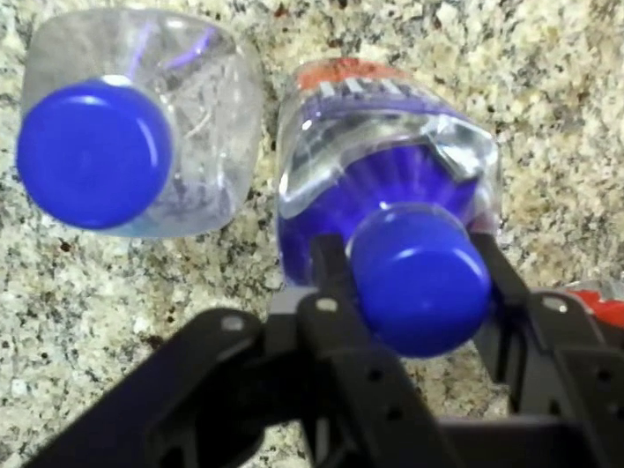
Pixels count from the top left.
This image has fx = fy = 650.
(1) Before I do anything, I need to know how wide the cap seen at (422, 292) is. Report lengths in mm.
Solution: approximately 27 millimetres
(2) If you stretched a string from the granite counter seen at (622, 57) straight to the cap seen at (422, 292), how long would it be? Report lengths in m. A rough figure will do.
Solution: approximately 0.23 metres
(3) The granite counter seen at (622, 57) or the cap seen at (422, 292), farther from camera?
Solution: the granite counter
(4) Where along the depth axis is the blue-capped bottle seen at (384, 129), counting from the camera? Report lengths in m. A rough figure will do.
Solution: approximately 0.17 metres
